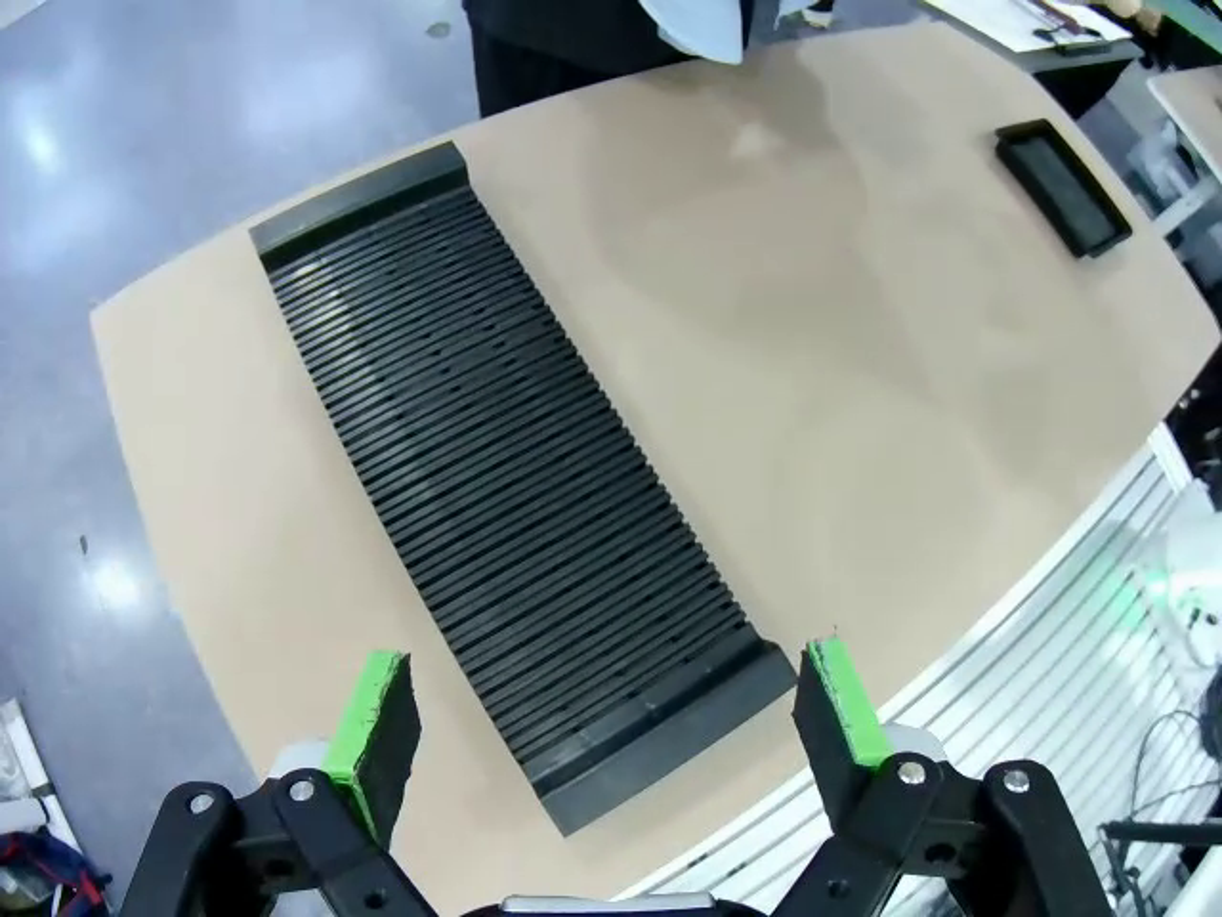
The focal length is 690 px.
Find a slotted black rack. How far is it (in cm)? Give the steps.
Position in the image: (596, 631)
Endpoints: (394, 543), (611, 407)
Apparent size = sqrt((611 - 394)^2 + (543 - 407)^2) = 256 px
True size ≈ 17.5 cm
Distance = focal length * true size / apparent size = 690 * 17.5 / 256 = 47.2 cm
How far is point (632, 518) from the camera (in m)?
0.461
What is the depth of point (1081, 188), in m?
0.689
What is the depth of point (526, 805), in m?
0.413
